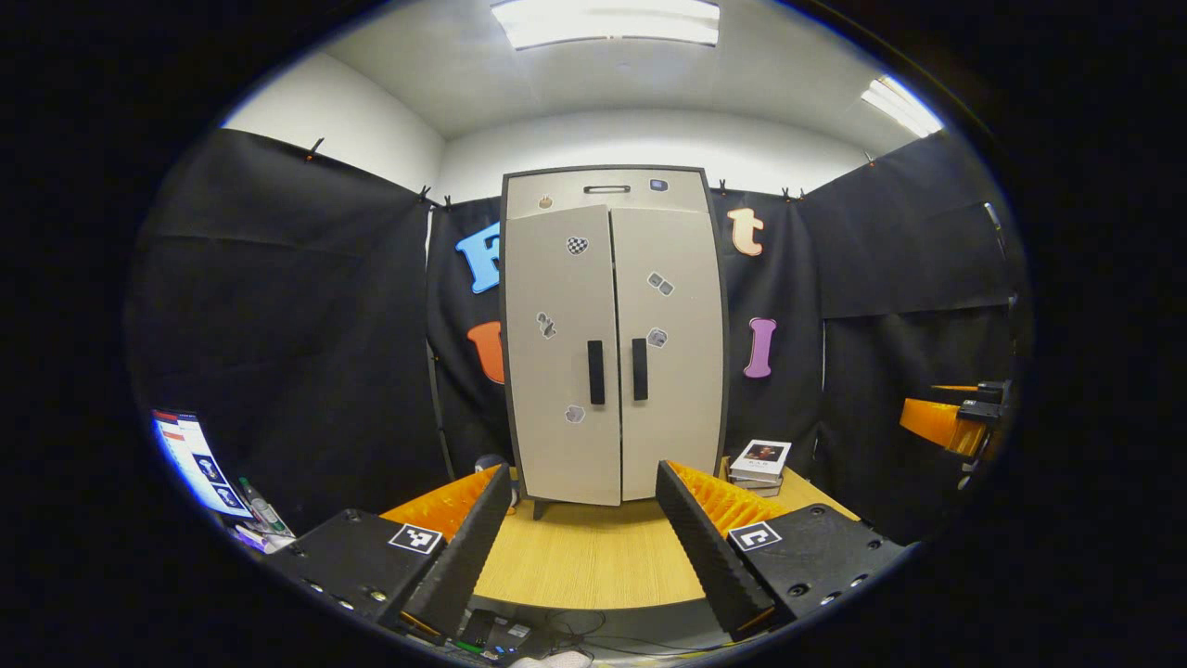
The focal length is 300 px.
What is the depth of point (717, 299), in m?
0.591
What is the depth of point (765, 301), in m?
1.095
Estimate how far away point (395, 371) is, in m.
0.951
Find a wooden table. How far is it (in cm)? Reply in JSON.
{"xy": [593, 558], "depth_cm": 50.8}
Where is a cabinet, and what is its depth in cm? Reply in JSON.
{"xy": [612, 343], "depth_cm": 54.2}
